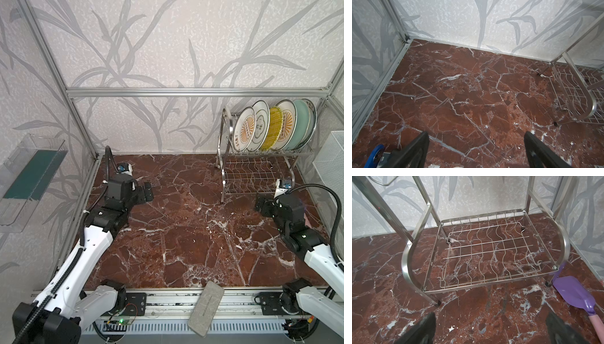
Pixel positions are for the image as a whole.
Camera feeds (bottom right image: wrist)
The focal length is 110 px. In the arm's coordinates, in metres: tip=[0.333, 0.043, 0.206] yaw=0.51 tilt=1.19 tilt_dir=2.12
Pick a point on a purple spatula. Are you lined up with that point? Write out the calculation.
Purple spatula: at (573, 291)
Where the gripper would land, going straight down: (497, 342)
Gap right in the picture ~ 0.195 m
Gap up in the picture ~ 0.093 m
Picture right, in the arm's axes = (cos(yaw), sin(yaw)) = (cos(0.51), sin(0.51)) = (0.873, 0.488)
Picture up, in the arm's axes = (-sin(yaw), cos(yaw)) = (-0.488, 0.873)
Move = gap right * picture right + gap up * picture up = 0.195 * (0.873, 0.488) + 0.093 * (-0.488, 0.873) = (0.125, 0.176) m
New position = tip + move = (0.333, 0.043) + (0.125, 0.176) = (0.458, 0.219) m
Distance to move = sqrt(0.125**2 + 0.176**2) = 0.216 m
Lined up (within 0.02 m)? 0.216 >= 0.02, so no
